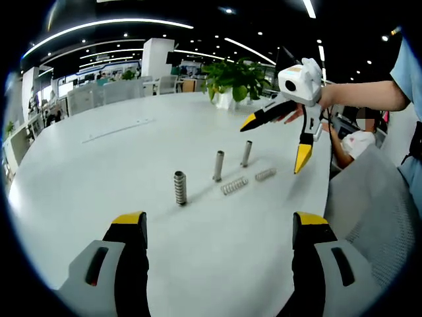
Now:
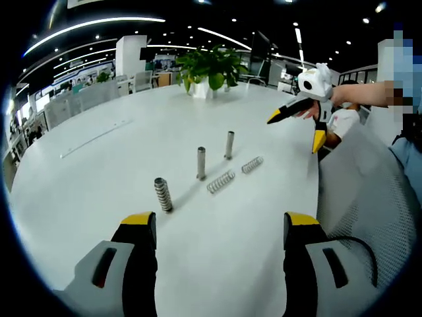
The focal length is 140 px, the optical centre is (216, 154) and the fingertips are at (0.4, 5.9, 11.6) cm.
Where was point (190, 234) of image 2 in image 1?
[199, 228]
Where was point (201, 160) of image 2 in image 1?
[219, 162]
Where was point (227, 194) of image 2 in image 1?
[240, 197]
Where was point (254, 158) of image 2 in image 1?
[268, 168]
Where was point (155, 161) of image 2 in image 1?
[172, 159]
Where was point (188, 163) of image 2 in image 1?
[206, 164]
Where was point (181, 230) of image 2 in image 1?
[192, 223]
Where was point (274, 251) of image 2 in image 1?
[282, 253]
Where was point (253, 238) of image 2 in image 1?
[260, 239]
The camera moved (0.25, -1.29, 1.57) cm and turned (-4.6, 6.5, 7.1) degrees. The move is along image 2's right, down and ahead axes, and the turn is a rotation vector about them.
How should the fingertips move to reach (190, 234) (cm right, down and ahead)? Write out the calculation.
Same point in image 1: (199, 228)
Lens distortion: too large to triangulate
Estimated depth ≈ 15.2 cm
Right of the camera ≈ -3.3 cm
Down from the camera ≈ 9.9 cm
From the fingertips = (right, down, depth) − fingertips = (-3.3, 9.9, 15.2) − (0.4, 5.9, 11.6) = (-3.7, 4.0, 3.6) cm
Is that point where the fingertips would close? no
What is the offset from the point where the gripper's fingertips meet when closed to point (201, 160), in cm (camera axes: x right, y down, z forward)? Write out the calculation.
Same point in image 1: (219, 162)
Lens distortion: small
Without the rotation = (219, 162) rotated by (4.6, -6.5, -7.1) degrees = (203, 151)
Shift in y = 151 − 160 = -9 px, too small to triangulate
Estimated depth ≈ 20.9 cm
Right of the camera = (x − centre x) × depth / focal length = (201 − 216) × 20.9 / 140 = -2.2 cm
Down from the camera = (y − centre y) × depth / focal length = (160 − 154) × 20.9 / 140 = 0.9 cm
From the fingertips = (right, down, depth) − fingertips = (-2.2, 0.9, 20.9) − (0.4, 5.9, 11.6) = (-2.6, -5.0, 9.3) cm
Is that point where the fingertips would close? no
